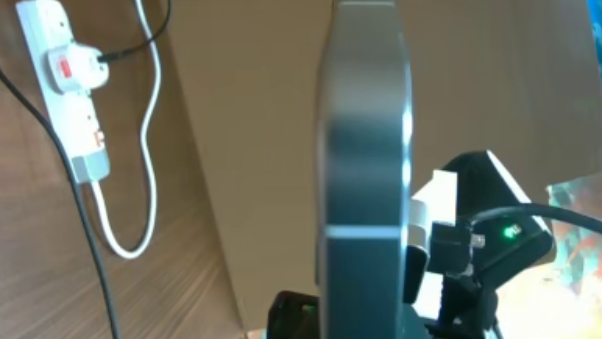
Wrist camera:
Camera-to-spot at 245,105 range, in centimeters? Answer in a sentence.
Seen from the camera, the spot at 245,105 lies at a depth of 97.2 centimetres.
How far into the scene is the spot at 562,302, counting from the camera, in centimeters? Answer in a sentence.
In this image, the depth of the spot at 562,302 is roughly 231.7 centimetres.
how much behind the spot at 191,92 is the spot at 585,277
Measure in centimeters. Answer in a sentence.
The camera's distance to the spot at 585,277 is greater than its distance to the spot at 191,92 by 130.8 centimetres.
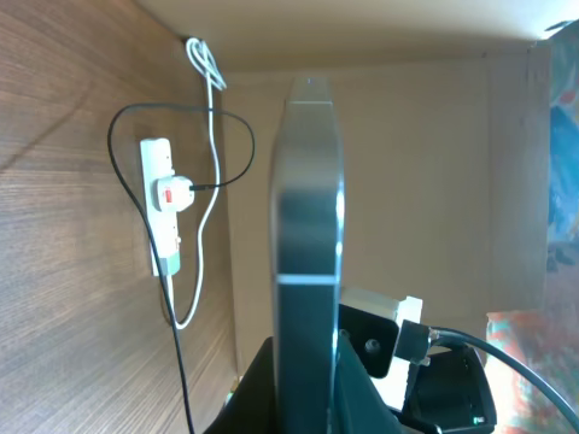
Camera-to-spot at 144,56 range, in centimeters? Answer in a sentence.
Seen from the camera, the spot at 144,56 lies at a depth of 57.8 centimetres.
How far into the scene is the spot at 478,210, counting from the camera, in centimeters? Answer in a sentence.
In this image, the depth of the spot at 478,210 is roughly 90.7 centimetres.
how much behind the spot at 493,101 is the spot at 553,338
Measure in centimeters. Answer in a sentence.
The camera's distance to the spot at 553,338 is greater than its distance to the spot at 493,101 by 138.0 centimetres.
